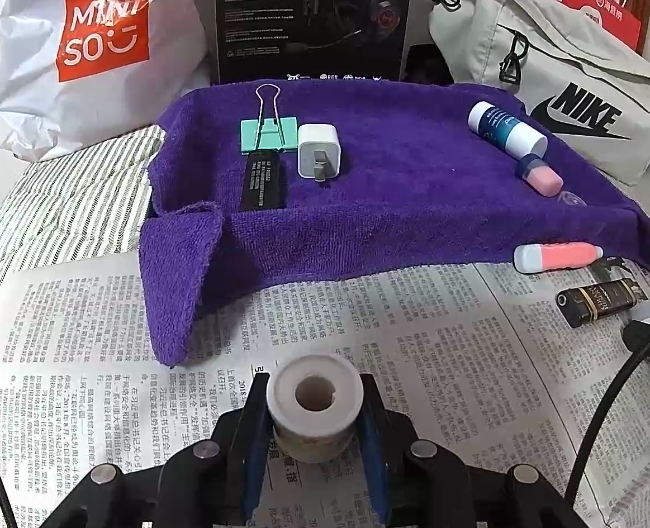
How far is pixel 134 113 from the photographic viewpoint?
0.271 metres

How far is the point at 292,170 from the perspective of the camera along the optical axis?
223 millimetres

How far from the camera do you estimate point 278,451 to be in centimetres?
10.5

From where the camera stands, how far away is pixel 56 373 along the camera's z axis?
0.367 ft

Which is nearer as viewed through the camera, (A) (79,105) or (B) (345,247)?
(B) (345,247)

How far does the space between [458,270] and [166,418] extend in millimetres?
154

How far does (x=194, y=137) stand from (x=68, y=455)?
0.679 feet

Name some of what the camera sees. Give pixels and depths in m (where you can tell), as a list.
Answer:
- Miniso bag [96,32]
- green binder clip [266,132]: 0.235 m
- white charger [318,151]: 0.202 m
- white tape roll [314,400]: 0.104 m

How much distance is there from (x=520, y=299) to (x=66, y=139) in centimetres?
39.7

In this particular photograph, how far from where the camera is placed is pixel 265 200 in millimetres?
180

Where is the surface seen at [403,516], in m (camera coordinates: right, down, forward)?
(0.018, 0.056, 0.060)

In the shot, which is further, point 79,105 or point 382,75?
point 382,75

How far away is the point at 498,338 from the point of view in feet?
0.471

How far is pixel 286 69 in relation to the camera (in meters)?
0.333

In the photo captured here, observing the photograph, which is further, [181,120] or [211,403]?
[181,120]

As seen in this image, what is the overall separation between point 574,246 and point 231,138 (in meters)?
0.258

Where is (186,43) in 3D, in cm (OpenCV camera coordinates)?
(-13.0, -21.9, 26.5)

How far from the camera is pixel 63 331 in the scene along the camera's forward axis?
12.7 centimetres
